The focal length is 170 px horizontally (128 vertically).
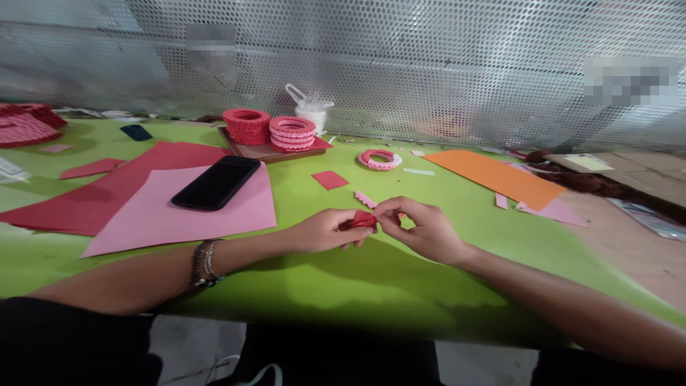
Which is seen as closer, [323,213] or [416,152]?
[323,213]

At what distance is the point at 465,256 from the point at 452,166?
0.43 m

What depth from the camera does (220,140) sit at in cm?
45.9

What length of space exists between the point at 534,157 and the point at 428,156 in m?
0.38

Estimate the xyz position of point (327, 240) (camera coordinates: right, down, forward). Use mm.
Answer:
(-10, 69, 182)

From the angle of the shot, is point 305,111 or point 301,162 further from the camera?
point 305,111

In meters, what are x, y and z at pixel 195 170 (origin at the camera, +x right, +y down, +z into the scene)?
(-0.273, -0.056, 0.326)

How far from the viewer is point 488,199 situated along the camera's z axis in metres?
0.37

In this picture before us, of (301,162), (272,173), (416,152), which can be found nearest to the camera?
(272,173)

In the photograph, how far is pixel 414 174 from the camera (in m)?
0.43

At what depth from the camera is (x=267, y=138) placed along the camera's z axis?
0.47 metres

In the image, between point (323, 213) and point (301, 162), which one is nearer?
point (323, 213)

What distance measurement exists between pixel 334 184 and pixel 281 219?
15.0cm

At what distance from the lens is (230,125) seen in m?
0.42

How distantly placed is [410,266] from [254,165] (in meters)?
0.36

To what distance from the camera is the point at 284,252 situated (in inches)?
7.05

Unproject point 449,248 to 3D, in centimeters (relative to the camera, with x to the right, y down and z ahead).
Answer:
(10.9, 7.2, 16.5)

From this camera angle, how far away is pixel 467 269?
0.17m

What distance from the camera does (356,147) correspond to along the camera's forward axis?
55.7 cm

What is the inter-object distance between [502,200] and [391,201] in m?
0.36

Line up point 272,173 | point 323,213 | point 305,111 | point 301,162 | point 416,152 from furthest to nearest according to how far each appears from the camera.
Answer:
point 416,152
point 305,111
point 301,162
point 272,173
point 323,213

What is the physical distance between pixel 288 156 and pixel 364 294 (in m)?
0.41

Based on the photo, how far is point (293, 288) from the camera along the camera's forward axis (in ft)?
0.62
